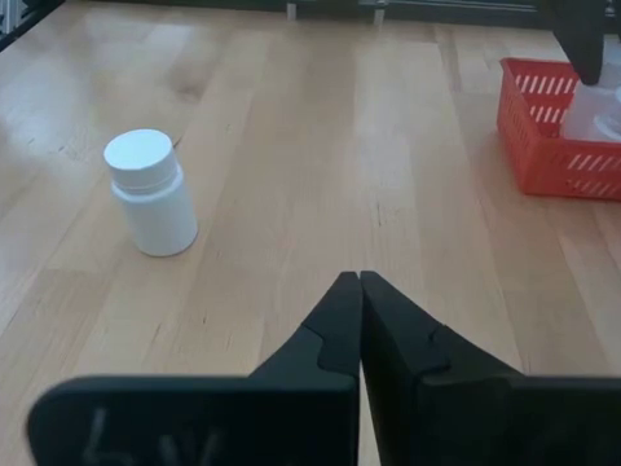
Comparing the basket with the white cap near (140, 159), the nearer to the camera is the white cap.
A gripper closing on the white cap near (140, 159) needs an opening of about 0.033 metres.
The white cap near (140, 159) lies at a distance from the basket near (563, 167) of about 0.270 metres.
